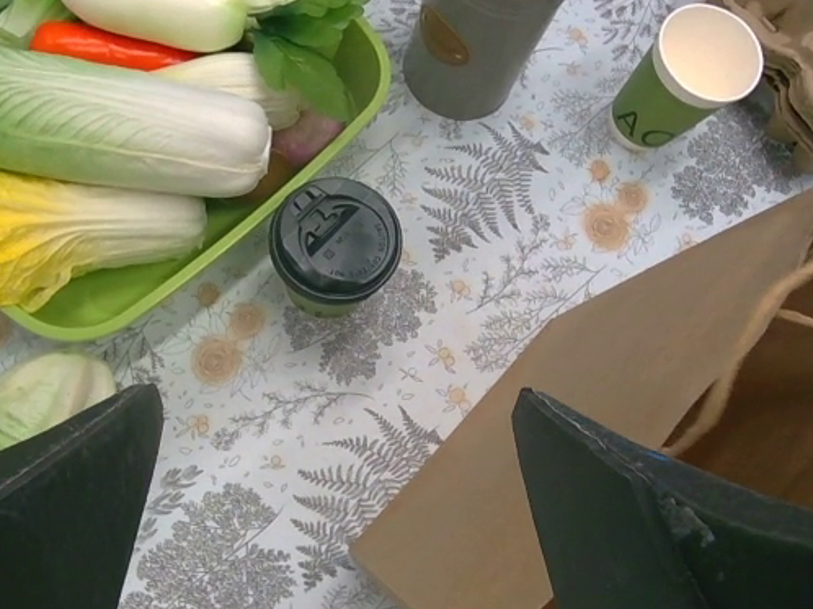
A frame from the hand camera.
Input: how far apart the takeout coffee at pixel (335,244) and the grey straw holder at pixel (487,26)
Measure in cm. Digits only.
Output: 20.8
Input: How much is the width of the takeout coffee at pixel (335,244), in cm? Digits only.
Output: 8.8
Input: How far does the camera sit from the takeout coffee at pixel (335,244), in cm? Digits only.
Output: 42.5
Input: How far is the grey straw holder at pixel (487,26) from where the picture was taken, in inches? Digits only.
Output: 18.6
